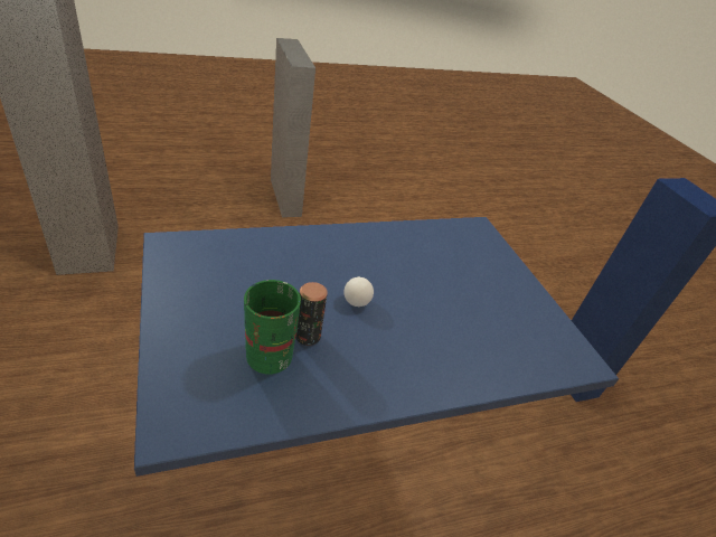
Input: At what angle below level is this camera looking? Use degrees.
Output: around 39°
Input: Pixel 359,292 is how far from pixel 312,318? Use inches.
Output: around 6.2 in
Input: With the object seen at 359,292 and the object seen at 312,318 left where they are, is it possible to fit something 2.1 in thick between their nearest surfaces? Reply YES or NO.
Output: YES
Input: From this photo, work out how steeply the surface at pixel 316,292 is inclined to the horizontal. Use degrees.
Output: around 2°
